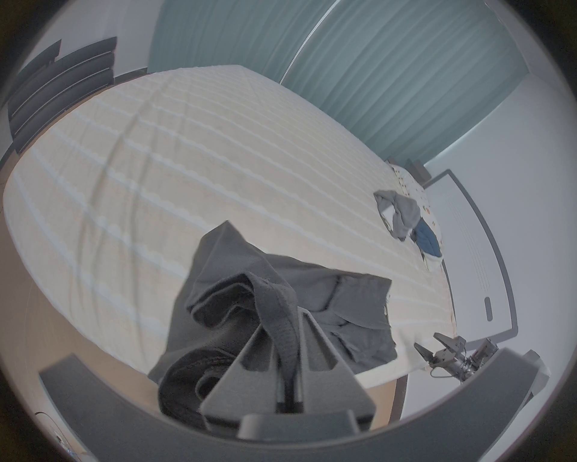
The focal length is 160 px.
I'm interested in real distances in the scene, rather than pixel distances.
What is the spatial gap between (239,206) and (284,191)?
4.48 inches

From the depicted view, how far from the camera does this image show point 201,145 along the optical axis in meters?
0.282

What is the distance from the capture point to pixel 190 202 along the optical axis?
22.3cm

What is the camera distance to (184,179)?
9.18 inches

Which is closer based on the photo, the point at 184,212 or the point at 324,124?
the point at 184,212

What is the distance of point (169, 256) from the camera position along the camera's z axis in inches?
6.94

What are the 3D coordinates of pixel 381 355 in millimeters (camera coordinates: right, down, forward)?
(194, 257, 237)

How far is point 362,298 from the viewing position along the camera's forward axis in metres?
0.282

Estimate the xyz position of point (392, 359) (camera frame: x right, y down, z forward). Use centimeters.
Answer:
(23.3, 28.4, 24.1)

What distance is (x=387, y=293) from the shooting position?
343 mm

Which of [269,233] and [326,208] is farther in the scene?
[326,208]

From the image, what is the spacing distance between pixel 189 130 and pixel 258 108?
0.325 m

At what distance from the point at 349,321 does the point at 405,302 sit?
324mm

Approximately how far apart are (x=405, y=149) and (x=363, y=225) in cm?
159.8

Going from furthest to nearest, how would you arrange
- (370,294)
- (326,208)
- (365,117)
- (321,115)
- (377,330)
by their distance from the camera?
(365,117) → (321,115) → (326,208) → (370,294) → (377,330)

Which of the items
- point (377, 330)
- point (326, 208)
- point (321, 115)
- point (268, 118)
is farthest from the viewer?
point (321, 115)

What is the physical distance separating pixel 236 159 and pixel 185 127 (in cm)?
15.7

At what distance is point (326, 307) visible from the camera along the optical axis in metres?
0.235

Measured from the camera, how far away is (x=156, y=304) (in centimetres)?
14.3

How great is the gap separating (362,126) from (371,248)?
1.412 metres

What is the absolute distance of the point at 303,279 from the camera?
0.235 metres

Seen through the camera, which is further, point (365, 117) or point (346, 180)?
point (365, 117)

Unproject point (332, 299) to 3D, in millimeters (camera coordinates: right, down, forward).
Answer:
(77, 114, 245)
